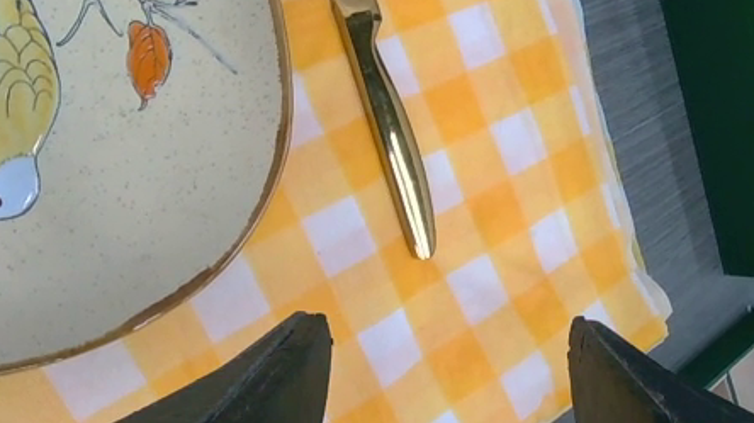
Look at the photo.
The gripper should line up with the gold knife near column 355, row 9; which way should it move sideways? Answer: left
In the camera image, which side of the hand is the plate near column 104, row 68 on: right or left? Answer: left
